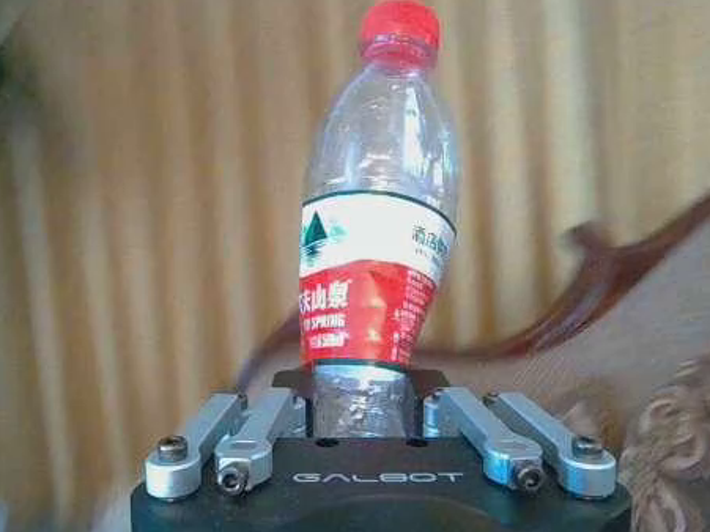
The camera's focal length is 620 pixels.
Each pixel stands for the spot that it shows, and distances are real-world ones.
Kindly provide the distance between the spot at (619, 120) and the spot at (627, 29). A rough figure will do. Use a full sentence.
The straight-line distance between the spot at (619, 120) and the spot at (627, 29) is 0.3 m.
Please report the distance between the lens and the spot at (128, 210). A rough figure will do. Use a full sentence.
The depth of the spot at (128, 210) is 2.0 m.
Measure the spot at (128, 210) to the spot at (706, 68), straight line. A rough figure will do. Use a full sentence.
The spot at (706, 68) lies at a distance from the spot at (128, 210) of about 1.8 m.
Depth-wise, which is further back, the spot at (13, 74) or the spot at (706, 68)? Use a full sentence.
In this photo, of the spot at (13, 74) and the spot at (706, 68), the more distant one is the spot at (706, 68).
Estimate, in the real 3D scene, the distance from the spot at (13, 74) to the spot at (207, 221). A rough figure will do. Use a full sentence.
A straight line from the spot at (13, 74) to the spot at (207, 221) would be 0.7 m long.
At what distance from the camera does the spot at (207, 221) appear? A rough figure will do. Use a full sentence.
The z-distance from the camera to the spot at (207, 221) is 2.0 m.
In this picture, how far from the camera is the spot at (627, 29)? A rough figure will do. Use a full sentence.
Along the camera's viewing axis, the spot at (627, 29) is 1.9 m out.
